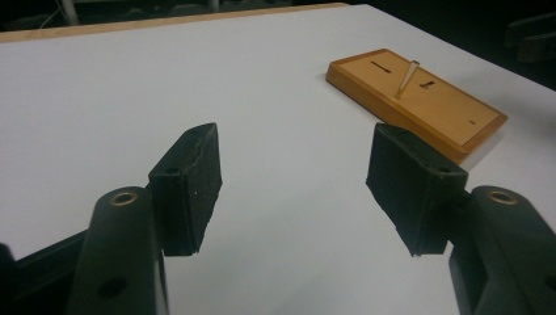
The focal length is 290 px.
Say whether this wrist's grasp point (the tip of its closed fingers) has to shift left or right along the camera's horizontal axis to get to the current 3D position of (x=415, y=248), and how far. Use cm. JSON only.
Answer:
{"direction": "right", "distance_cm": 3.6}

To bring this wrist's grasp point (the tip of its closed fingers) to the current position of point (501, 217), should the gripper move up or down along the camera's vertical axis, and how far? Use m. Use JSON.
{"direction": "down", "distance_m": 0.018}

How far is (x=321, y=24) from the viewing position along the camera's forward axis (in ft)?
1.603

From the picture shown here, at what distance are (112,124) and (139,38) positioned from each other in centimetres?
16.7

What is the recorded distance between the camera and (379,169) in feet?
0.339

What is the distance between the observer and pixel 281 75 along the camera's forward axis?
0.341m

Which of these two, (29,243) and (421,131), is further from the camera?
(421,131)

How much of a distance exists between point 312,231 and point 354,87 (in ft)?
0.618

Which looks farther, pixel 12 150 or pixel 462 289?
pixel 12 150

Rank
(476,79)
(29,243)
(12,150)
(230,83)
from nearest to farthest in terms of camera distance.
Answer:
1. (29,243)
2. (12,150)
3. (230,83)
4. (476,79)

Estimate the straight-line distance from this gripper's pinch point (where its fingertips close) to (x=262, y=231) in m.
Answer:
0.096

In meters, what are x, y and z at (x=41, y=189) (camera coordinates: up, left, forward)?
(-0.020, 0.151, 0.179)

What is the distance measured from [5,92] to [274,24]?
0.347m

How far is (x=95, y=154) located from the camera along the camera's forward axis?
207mm

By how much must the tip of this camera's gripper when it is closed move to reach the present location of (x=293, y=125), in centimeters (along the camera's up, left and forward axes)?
(2.6, -1.0, 16.7)

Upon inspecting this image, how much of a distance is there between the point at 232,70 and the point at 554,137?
39.8 centimetres

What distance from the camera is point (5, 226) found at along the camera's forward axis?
15.9 cm

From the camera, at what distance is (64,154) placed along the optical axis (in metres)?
0.203

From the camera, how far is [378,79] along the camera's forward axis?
32.2 cm

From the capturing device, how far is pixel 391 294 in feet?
0.559

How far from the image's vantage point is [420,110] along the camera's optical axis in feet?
0.952

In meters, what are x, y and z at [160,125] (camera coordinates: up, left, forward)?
(0.028, 0.100, 0.242)

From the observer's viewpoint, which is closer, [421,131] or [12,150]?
[12,150]

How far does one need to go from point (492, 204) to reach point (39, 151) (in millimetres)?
258

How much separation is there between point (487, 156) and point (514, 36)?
0.130 m

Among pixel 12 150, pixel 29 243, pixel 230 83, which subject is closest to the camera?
pixel 29 243

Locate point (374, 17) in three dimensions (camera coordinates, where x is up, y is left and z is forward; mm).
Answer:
(284, -195, 575)
